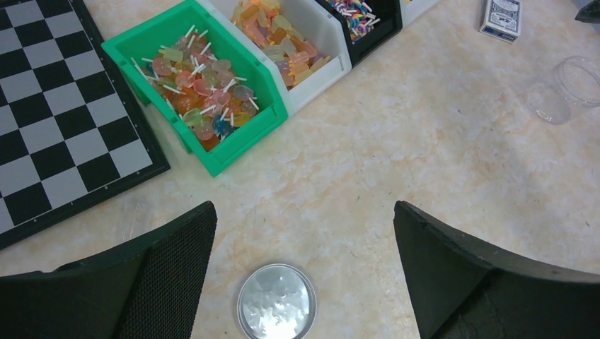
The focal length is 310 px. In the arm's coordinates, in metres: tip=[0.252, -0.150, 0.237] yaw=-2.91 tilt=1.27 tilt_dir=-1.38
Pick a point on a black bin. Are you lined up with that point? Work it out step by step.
Black bin: at (384, 26)
Going straight down, the gripper lands at: (278, 261)
Error right in the image ~ 0.142 m
Error up in the image ~ 0.332 m
Image right, in the arm's axes = (cos(yaw), sin(yaw)) = (cos(-2.91), sin(-2.91)) = (-0.973, -0.230)
Image up, in the arm's axes = (-sin(yaw), cos(yaw)) = (0.230, -0.973)
Move = error right * image right + error up * image up = 0.142 * (-0.973, -0.230) + 0.332 * (0.230, -0.973) = (-0.062, -0.356) m
Target = tip + move = (0.252, -0.150) + (-0.062, -0.356) = (0.190, -0.506) m
Length of the move = sqrt((-0.062)**2 + (-0.356)**2) = 0.361 m
Lined up (within 0.02 m)? 0.361 >= 0.02, so no
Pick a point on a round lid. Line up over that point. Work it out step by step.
Round lid: at (278, 298)
Going straight down, the gripper lands at: (278, 261)
Error right in the image ~ 0.002 m
Error up in the image ~ -0.040 m
Image right, in the arm's axes = (cos(yaw), sin(yaw)) = (cos(-2.91), sin(-2.91)) = (-0.973, -0.230)
Image up, in the arm's axes = (-sin(yaw), cos(yaw)) = (0.230, -0.973)
Move = error right * image right + error up * image up = 0.002 * (-0.973, -0.230) + (-0.040) * (0.230, -0.973) = (-0.011, 0.038) m
Target = tip + move = (0.252, -0.150) + (-0.011, 0.038) = (0.241, -0.112) m
Length of the move = sqrt((-0.011)**2 + 0.038**2) = 0.040 m
Lined up before the move (within 0.02 m)? 0.040 >= 0.02, so no
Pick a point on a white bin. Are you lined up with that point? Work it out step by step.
White bin: at (307, 15)
Going straight down, the gripper lands at: (278, 261)
Error right in the image ~ 0.023 m
Error up in the image ~ 0.310 m
Image right, in the arm's axes = (cos(yaw), sin(yaw)) = (cos(-2.91), sin(-2.91)) = (-0.973, -0.230)
Image up, in the arm's axes = (-sin(yaw), cos(yaw)) = (0.230, -0.973)
Move = error right * image right + error up * image up = 0.023 * (-0.973, -0.230) + 0.310 * (0.230, -0.973) = (0.049, -0.307) m
Target = tip + move = (0.252, -0.150) + (0.049, -0.307) = (0.301, -0.457) m
Length of the move = sqrt(0.049**2 + (-0.307)**2) = 0.311 m
Lined up (within 0.02 m)? 0.311 >= 0.02, so no
